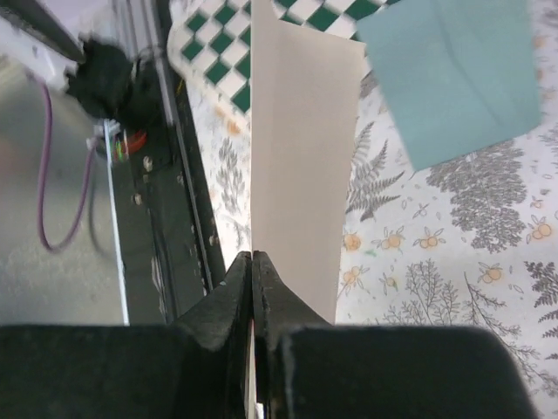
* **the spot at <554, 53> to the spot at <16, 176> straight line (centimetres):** 81.0
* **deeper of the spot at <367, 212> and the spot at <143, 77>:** spot at <143, 77>
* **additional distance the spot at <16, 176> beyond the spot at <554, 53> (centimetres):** 25.4
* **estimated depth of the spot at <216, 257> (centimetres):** 47.6
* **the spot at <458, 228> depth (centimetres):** 38.7
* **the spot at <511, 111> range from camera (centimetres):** 40.0
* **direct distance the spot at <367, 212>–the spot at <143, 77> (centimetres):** 43.0
